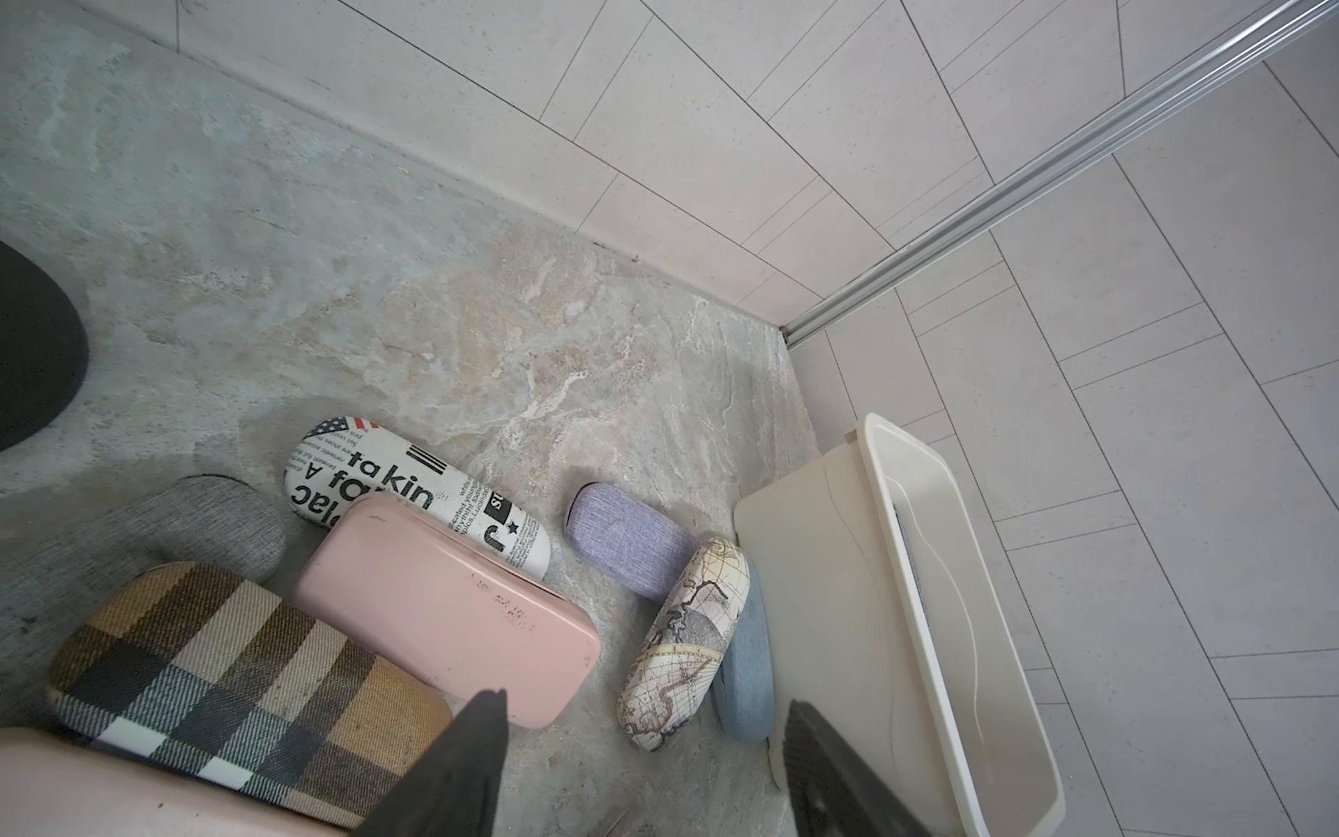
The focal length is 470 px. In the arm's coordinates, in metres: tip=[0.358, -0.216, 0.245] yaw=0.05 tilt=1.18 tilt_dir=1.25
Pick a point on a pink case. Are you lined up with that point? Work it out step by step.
Pink case: pixel (471, 626)
Where the gripper would land if lowered straight down: (379, 734)
Offset right in the image: about 0.030 m
Offset up in the image: about 0.049 m
Image right, in the arm's axes = (cos(yaw), sin(yaw)) = (cos(0.05), sin(0.05)) = (0.999, 0.050)
Image up, in the arm's axes = (-sin(yaw), cos(yaw)) = (-0.050, 0.999)
Move = offset right * image right + offset up * image up = 0.030 * (0.999, 0.050) + 0.049 * (-0.050, 0.999) = (0.028, 0.050) m
Goal = tip + move = (0.358, -0.216) + (0.028, 0.050) = (0.386, -0.166) m
Distance to move = sqrt(0.028^2 + 0.050^2) = 0.057 m
Lined up (within 0.02 m)? 0.057 >= 0.02, so no
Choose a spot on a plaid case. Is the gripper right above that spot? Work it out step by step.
Plaid case: pixel (197, 675)
Where the gripper would land if lowered straight down: (379, 734)
Offset right in the image: about -0.073 m
Offset up in the image: about 0.016 m
Image right, in the arm's axes = (cos(yaw), sin(yaw)) = (cos(0.05), sin(0.05)) = (0.999, 0.050)
Image up, in the arm's axes = (-sin(yaw), cos(yaw)) = (-0.050, 0.999)
Move = offset right * image right + offset up * image up = -0.073 * (0.999, 0.050) + 0.016 * (-0.050, 0.999) = (-0.074, 0.012) m
Goal = tip + move = (0.358, -0.216) + (-0.074, 0.012) = (0.284, -0.204) m
Distance to move = sqrt((-0.074)^2 + 0.012^2) = 0.075 m
Lined up (within 0.02 m)? 0.075 >= 0.02, so no
